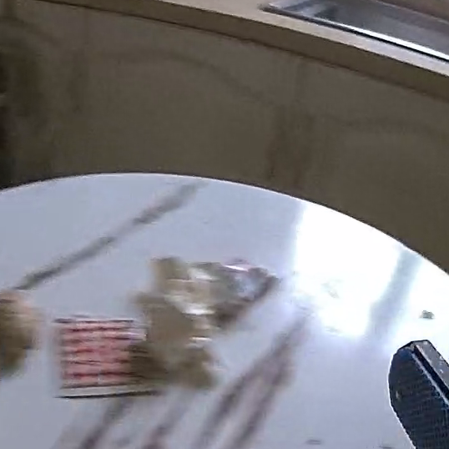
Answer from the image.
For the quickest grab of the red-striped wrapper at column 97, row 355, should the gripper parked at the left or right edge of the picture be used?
Left.

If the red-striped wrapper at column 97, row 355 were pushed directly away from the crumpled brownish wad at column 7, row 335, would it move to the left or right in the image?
Right.

